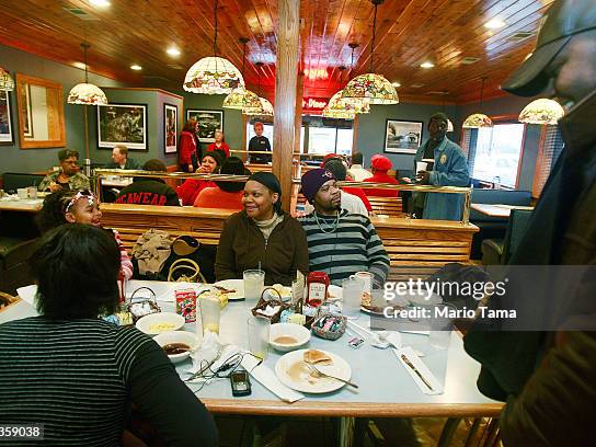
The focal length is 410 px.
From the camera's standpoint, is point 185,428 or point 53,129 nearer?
point 185,428

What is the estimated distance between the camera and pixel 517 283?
25.6 inches

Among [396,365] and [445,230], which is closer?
[396,365]

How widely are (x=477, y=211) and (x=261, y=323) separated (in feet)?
16.7

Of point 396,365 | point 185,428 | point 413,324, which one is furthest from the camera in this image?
point 413,324

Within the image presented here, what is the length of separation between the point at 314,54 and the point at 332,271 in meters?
4.36

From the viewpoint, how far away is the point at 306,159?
11412mm

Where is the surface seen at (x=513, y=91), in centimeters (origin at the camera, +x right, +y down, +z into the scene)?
(35, -21, 65)

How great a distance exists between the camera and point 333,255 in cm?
238

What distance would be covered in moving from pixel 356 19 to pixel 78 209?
3072 mm

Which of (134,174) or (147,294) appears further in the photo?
(134,174)

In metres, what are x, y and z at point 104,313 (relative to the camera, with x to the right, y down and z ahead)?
(-0.49, 0.23, 1.04)

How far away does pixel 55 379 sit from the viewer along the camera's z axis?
889 millimetres

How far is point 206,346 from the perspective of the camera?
4.59 feet

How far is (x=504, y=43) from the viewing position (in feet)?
14.2

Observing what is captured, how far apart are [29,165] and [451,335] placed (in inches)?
256

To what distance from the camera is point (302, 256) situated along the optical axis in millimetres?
2287

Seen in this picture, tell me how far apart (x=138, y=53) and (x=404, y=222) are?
16.6 ft

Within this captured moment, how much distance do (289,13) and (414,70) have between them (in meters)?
4.40

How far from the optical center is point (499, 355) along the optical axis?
26.2 inches

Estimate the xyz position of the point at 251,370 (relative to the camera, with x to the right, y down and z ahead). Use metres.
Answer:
(-0.15, 0.47, 1.29)

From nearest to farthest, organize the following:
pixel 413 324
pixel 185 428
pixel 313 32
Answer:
pixel 185 428 → pixel 413 324 → pixel 313 32

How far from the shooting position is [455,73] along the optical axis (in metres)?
6.48
